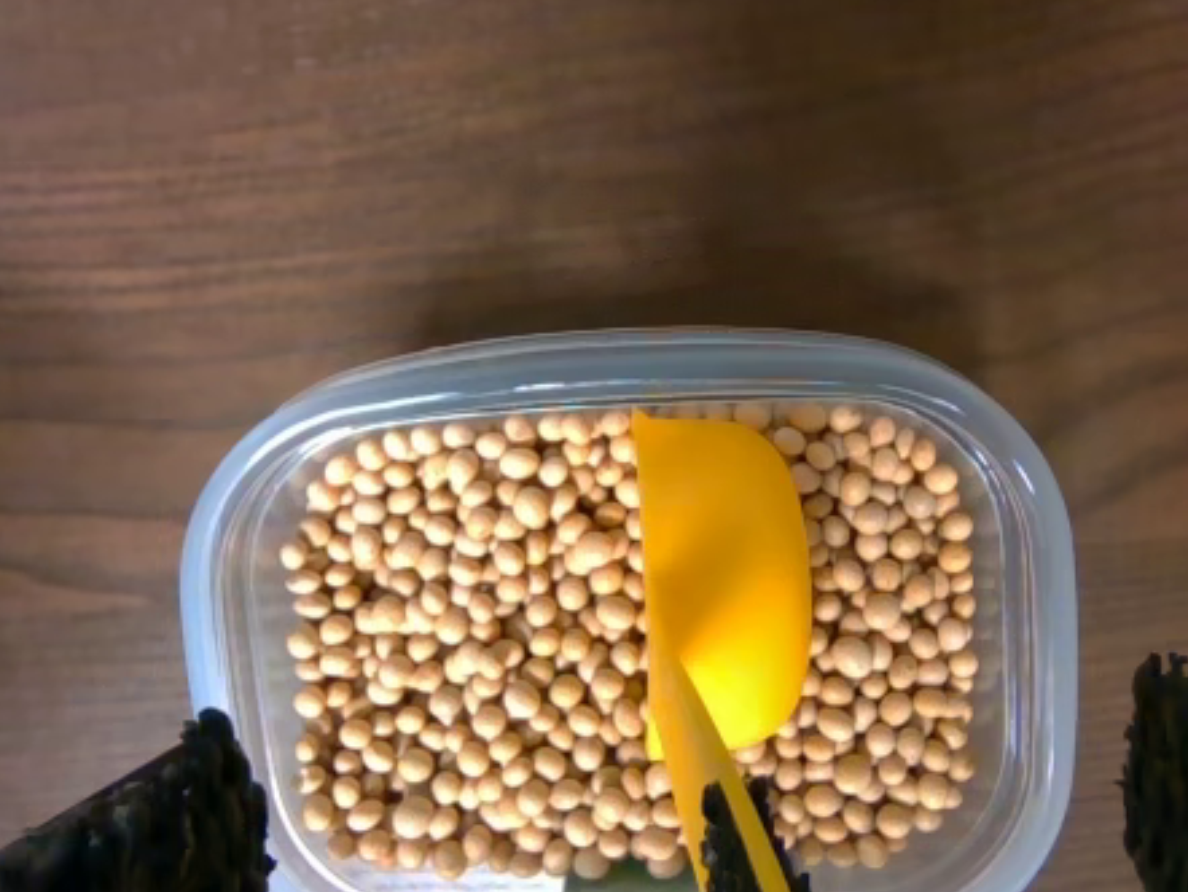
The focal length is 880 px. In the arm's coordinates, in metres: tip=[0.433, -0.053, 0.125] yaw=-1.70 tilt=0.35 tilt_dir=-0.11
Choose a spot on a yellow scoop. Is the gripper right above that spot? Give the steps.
Yellow scoop: pixel (721, 514)
Where the gripper would land: (666, 668)
Gap right in the image ≈ 0.009 m
Gap up in the image ≈ 0.022 m
Image right, in the arm's axes = (cos(yaw), sin(yaw)) = (cos(-1.70), sin(-1.70)) = (-0.129, -0.992)
Image up, in the arm's axes = (-sin(yaw), cos(yaw)) = (0.992, -0.129)
Move = gap right · image right + gap up · image up = 0.009 · (-0.129, -0.992) + 0.022 · (0.992, -0.129) = (0.021, -0.012) m
New position = tip + move = (0.433, -0.053) + (0.021, -0.012) = (0.454, -0.065) m
Distance to move = √(0.021² + (-0.012)²) = 0.024 m
Lined up (within 0.02 m)? 0.024 ≥ 0.02, so no
